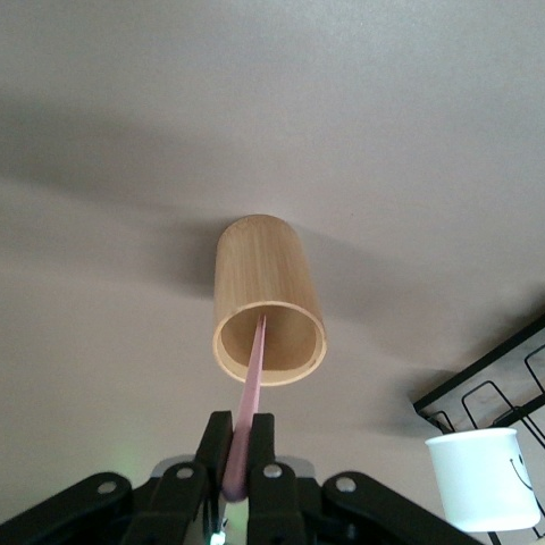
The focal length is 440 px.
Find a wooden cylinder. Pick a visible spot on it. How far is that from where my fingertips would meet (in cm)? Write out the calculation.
Where the fingertips would meet: at (241, 434), depth ≈ 16.4 cm
Wooden cylinder: at (261, 266), depth ≈ 31.8 cm
Forward = object depth - fingertip depth = 31.8 - 16.4 = 15.4 cm
Right of the fingertips ≈ 0.4 cm
Down from the fingertips ≈ -6.6 cm
Straight-line distance = sqrt(forward^2 + right^2 + down^2) = sqrt(15.4^2 + 0.4^2 + (-6.6)^2) = 16.8 cm
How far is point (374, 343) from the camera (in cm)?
48.3
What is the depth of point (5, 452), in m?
0.543
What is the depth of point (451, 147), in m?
0.360
